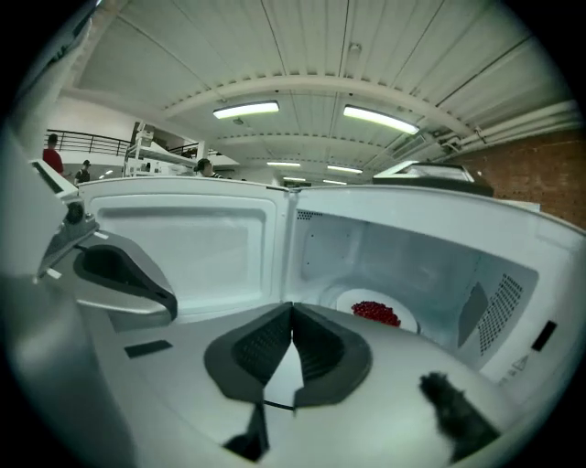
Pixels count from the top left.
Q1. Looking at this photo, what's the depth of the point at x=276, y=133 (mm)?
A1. 3141 mm

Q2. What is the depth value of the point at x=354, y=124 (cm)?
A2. 227.3 cm

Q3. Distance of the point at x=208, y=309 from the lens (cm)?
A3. 19.6 cm

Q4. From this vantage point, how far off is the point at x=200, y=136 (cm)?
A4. 282.0 cm

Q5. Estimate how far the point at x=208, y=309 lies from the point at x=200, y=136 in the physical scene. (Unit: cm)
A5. 444.4 cm

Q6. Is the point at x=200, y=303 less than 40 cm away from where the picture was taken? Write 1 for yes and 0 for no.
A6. 1

